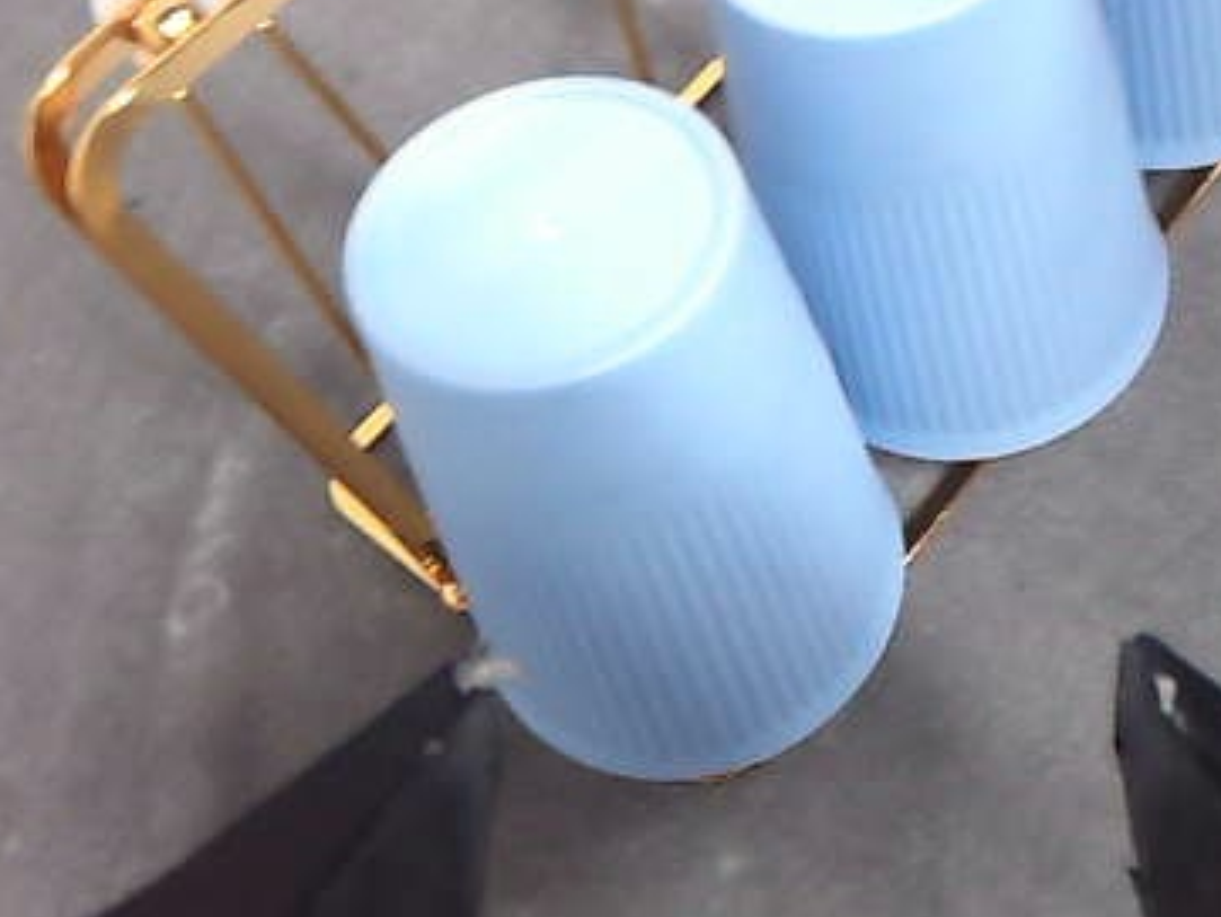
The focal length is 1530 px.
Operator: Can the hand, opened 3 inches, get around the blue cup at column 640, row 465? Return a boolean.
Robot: true
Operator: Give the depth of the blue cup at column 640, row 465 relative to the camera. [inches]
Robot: 8.3
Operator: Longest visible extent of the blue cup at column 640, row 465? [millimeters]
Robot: 116
